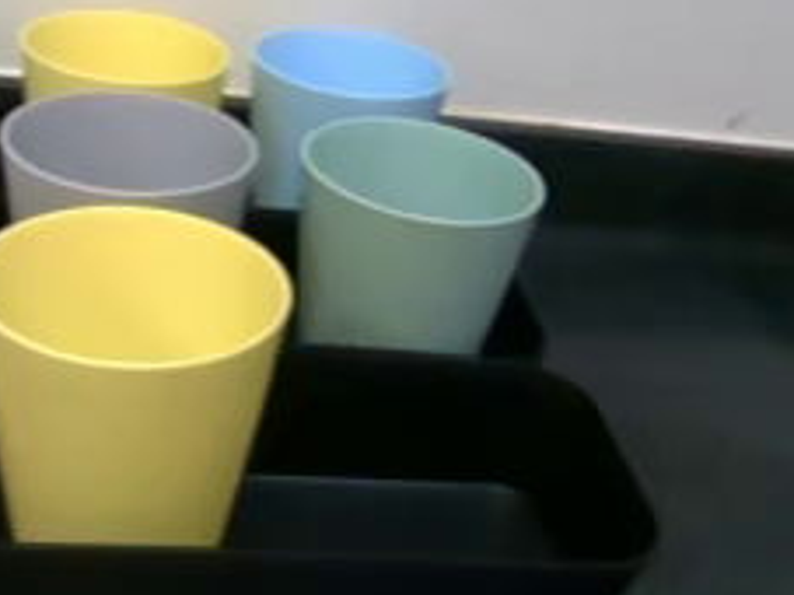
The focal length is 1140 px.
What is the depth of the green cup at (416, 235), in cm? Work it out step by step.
Real size ≈ 7.0 cm
Endpoints: (303, 232), (527, 239)
Size in pixels = √((527 − 303)² + (239 − 232)²) = 224 px
Distance from the camera = focal length × real size ÷ size in pixels = 1140 × 7.0 ÷ 224 = 35.6 cm
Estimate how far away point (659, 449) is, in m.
0.40
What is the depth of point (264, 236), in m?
0.41
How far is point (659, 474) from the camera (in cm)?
38.8
